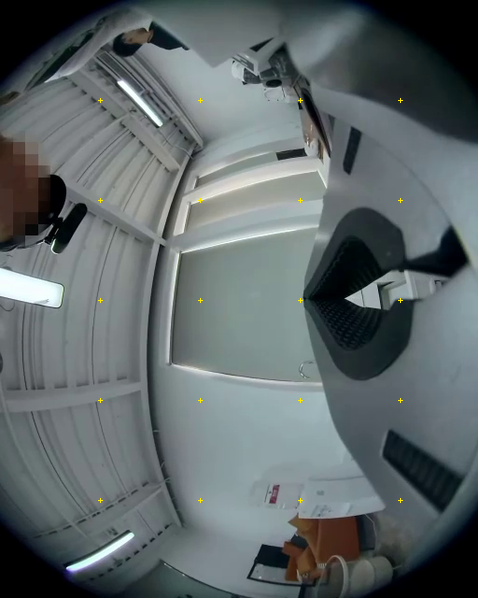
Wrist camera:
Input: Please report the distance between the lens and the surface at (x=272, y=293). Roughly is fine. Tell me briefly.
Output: 4 feet from the camera.
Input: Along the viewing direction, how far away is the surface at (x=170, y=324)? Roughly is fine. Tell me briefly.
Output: Roughly 6 feet.
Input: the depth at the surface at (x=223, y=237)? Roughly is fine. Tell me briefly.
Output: About 5 feet from the camera.
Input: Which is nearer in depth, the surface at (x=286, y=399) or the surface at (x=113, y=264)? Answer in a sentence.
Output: The closer one is the surface at (x=286, y=399).
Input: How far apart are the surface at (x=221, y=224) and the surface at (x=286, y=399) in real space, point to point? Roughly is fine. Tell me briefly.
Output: About 6 feet, straight-line.
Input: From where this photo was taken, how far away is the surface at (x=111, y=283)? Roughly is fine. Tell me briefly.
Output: Looks like 4 feet.
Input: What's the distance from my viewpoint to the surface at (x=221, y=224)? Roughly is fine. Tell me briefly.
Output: Approximately 5 feet.
